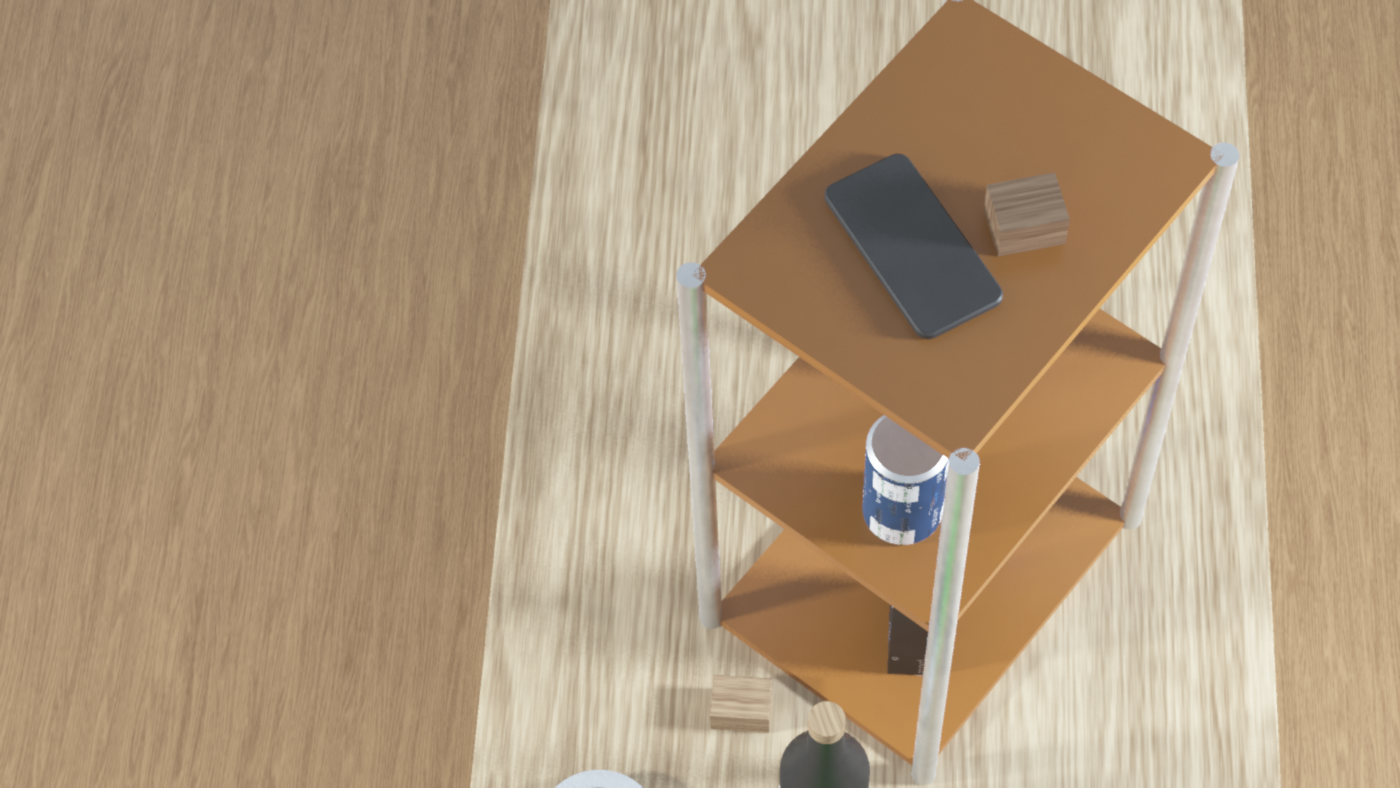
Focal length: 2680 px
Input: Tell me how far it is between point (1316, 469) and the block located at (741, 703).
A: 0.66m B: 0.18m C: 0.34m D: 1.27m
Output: D
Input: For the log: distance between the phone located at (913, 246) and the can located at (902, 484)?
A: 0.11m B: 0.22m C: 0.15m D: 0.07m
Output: B
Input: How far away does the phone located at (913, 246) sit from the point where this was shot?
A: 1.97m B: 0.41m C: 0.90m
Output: A
